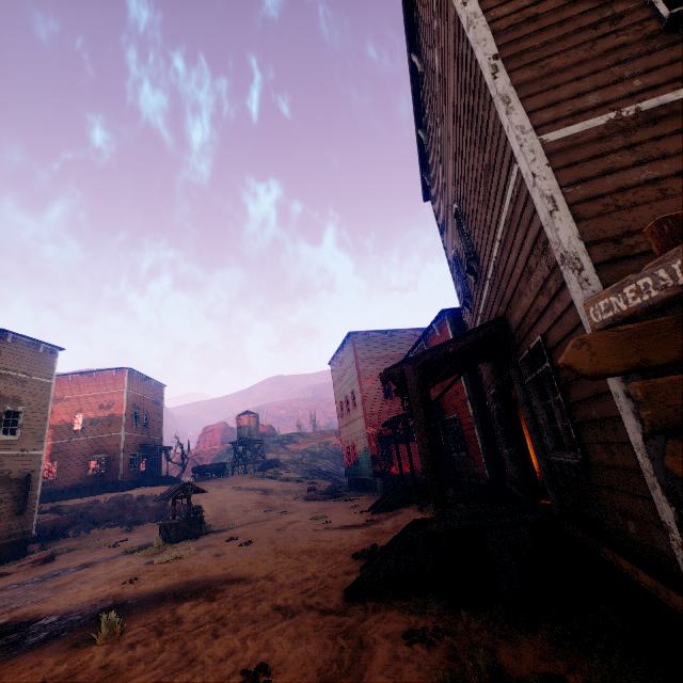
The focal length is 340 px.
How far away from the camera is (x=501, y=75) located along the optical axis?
12.5 ft

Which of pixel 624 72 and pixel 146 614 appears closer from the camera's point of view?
pixel 624 72

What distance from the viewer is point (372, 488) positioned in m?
23.1

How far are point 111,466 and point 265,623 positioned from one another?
31.7 meters

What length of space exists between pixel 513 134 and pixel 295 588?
26.9 feet

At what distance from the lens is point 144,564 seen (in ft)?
35.8

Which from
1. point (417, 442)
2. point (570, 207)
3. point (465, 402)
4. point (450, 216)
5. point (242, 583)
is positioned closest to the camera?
point (570, 207)

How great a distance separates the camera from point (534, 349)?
470 cm

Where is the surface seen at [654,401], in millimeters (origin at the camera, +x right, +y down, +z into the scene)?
(1636, 315, 1783)

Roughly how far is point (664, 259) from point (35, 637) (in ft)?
34.7

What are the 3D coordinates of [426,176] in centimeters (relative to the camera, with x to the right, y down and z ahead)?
(289, -561, 1162)

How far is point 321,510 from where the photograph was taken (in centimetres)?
1717

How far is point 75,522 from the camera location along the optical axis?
74.7ft

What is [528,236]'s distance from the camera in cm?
393

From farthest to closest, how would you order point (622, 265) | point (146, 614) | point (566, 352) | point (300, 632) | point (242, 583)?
point (242, 583), point (146, 614), point (300, 632), point (622, 265), point (566, 352)

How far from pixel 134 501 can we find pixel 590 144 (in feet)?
97.1

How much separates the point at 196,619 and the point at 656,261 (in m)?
8.04

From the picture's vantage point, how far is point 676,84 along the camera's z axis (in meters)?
3.25

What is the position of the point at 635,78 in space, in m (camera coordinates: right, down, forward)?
(2.92, -2.61, 3.39)

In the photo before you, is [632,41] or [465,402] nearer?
[632,41]

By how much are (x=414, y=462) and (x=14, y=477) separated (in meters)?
22.2

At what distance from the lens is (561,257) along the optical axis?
3176mm

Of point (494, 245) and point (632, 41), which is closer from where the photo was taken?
point (632, 41)
